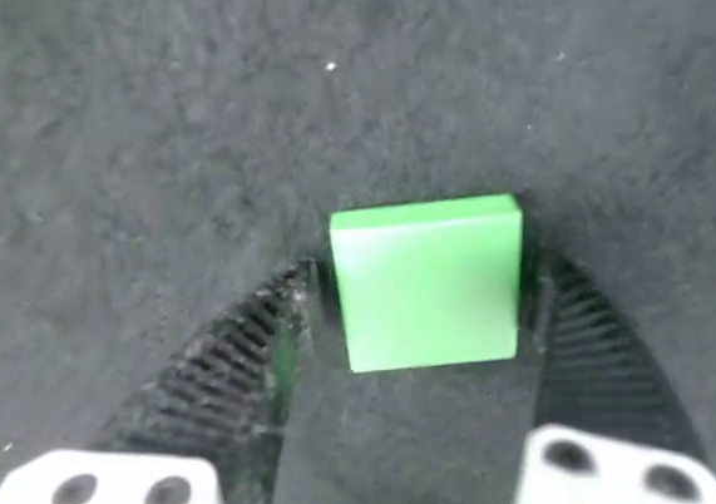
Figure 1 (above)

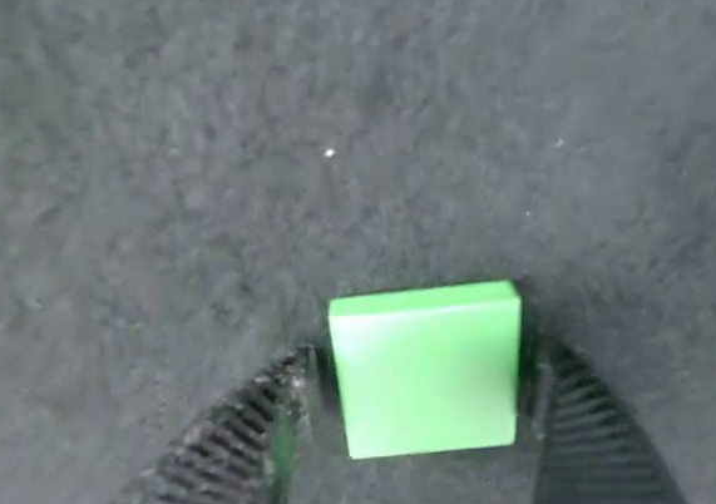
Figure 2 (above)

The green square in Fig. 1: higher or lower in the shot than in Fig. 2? higher
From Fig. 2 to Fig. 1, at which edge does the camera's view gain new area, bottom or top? bottom
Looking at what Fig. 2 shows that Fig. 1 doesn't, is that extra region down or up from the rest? up
